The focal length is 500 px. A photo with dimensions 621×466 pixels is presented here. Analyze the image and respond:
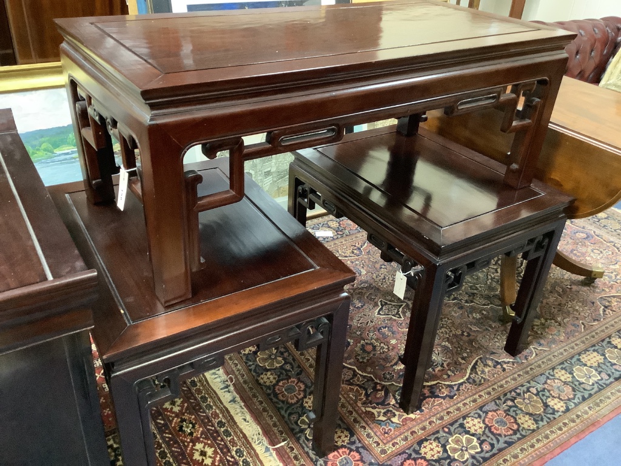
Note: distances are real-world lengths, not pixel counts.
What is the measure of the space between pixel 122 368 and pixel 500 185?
3.73 feet

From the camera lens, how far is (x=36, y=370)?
2.47 feet

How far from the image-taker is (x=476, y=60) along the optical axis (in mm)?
1132

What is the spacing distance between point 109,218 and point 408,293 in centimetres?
119

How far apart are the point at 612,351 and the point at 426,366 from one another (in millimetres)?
804

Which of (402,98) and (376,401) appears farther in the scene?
(376,401)

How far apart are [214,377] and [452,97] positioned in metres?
1.06

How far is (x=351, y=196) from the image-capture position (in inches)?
56.4

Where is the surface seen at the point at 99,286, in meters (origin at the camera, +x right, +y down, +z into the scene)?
(-0.43, 0.11, 1.00)

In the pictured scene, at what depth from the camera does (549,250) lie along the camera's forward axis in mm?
1489

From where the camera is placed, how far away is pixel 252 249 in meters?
1.13

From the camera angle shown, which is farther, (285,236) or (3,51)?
(3,51)

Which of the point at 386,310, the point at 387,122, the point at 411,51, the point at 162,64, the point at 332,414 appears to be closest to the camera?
the point at 162,64

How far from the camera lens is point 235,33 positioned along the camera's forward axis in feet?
3.66

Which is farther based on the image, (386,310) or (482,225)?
(386,310)

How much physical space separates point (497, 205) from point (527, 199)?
113 mm

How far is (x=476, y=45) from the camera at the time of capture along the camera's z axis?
1112 millimetres

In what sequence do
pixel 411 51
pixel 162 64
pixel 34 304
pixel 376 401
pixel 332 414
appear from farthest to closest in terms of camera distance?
pixel 376 401 → pixel 332 414 → pixel 411 51 → pixel 162 64 → pixel 34 304

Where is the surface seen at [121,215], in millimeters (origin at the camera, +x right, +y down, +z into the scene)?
(-458, -43, 1200)

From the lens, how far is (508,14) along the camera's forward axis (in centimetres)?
313

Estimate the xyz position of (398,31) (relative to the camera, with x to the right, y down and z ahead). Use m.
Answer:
(0.22, -0.49, 1.22)

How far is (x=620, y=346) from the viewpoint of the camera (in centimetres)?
175

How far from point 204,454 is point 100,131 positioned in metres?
0.85
